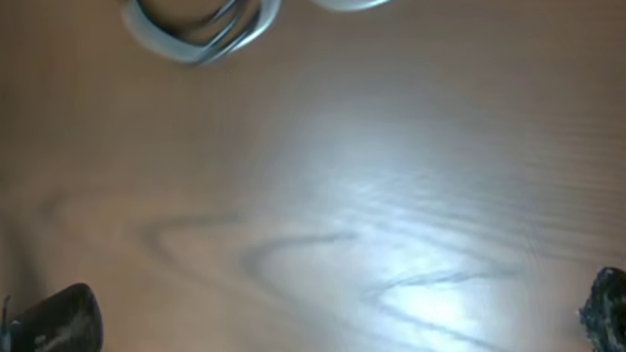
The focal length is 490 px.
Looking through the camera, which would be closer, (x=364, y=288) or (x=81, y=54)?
(x=364, y=288)

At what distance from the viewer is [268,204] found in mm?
360

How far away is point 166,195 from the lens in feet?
1.288

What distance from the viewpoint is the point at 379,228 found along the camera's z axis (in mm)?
334

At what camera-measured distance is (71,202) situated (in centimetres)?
43.6

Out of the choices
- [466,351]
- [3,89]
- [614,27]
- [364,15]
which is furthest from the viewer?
[3,89]

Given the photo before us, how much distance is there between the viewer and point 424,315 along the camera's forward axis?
34.4 centimetres

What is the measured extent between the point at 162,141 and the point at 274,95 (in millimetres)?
105

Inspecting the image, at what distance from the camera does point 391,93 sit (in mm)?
300

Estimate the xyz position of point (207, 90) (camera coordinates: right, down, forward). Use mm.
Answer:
(-75, -61, 348)

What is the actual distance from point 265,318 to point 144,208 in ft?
0.437

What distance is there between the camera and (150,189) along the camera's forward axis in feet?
1.304

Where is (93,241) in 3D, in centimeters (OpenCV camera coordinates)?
(-19.4, 5.8, 44.1)

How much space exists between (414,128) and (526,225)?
0.092 m

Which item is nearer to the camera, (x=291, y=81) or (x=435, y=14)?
(x=435, y=14)

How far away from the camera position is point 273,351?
0.406 meters

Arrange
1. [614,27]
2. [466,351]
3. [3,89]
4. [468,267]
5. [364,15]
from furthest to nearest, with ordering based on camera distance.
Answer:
[3,89] > [466,351] > [468,267] > [364,15] > [614,27]

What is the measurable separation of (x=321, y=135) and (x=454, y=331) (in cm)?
16.4

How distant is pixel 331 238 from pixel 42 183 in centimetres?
27.3

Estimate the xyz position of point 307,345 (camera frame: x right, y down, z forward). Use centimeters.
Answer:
(-0.4, 13.3, 39.1)

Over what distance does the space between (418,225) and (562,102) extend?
11.7 cm

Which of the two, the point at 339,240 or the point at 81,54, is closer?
the point at 339,240

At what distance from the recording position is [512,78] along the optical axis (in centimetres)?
27.2
